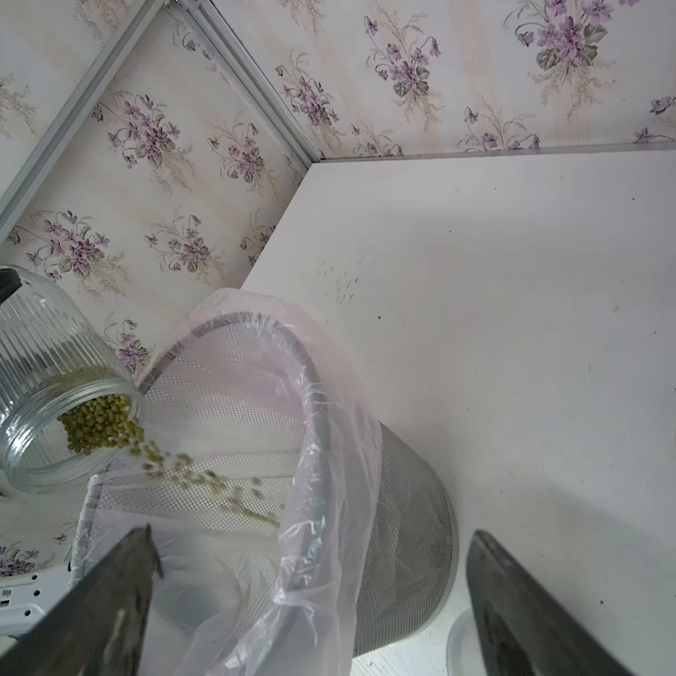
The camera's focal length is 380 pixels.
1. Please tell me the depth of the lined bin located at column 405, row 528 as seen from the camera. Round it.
around 0.30 m
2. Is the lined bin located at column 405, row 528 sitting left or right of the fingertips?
right
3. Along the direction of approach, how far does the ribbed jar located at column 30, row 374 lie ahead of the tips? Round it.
around 0.12 m
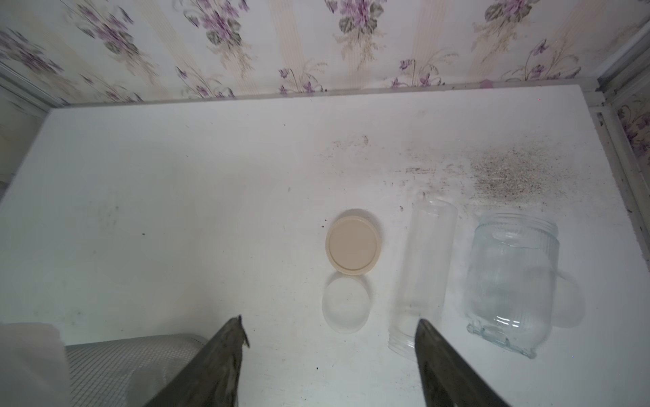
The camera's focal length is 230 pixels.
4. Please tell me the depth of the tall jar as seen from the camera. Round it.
around 0.32 m
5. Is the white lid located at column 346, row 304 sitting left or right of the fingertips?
right
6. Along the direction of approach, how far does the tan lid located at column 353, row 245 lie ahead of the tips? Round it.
around 0.21 m
